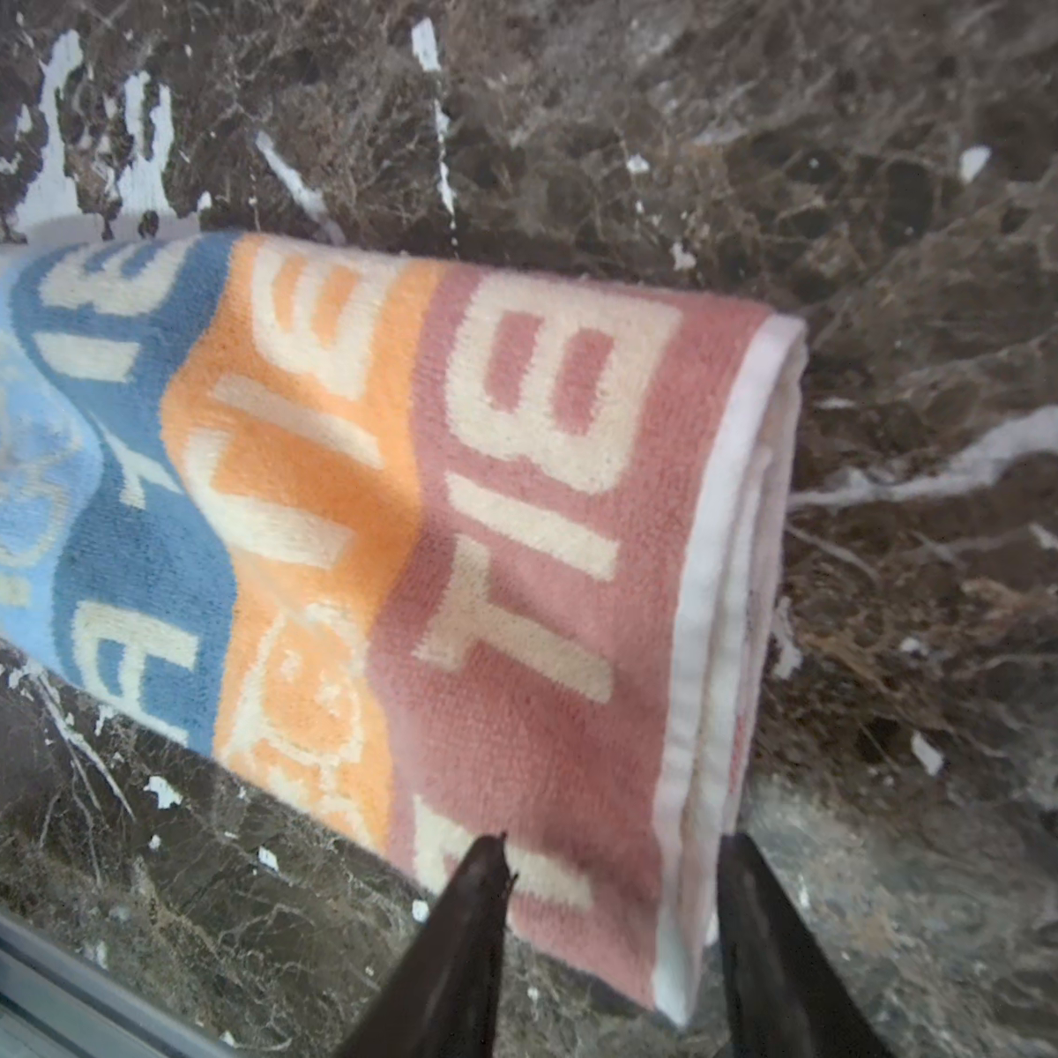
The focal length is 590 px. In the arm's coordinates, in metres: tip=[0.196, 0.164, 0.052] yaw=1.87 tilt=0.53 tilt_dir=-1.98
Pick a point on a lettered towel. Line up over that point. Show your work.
Lettered towel: pixel (368, 509)
Going straight down, the gripper lands at: (645, 801)
Error right in the picture ≈ -0.063 m
Error up in the picture ≈ 0.051 m
Picture right, in the arm's axes = (cos(yaw), sin(yaw)) = (cos(1.87), sin(1.87)) = (-0.295, 0.956)
Picture up, in the arm's axes = (-sin(yaw), cos(yaw)) = (-0.956, -0.295)
Move = error right × picture right + error up × picture up = -0.063 × (-0.295, 0.956) + 0.051 × (-0.956, -0.295) = (-0.030, -0.075) m
Target = tip + move = (0.196, 0.164) + (-0.030, -0.075) = (0.166, 0.089) m
Distance to move = √((-0.030)² + (-0.075)²) = 0.081 m
Lined up before the move (within 0.02 m)? 0.081 ≥ 0.02, so no
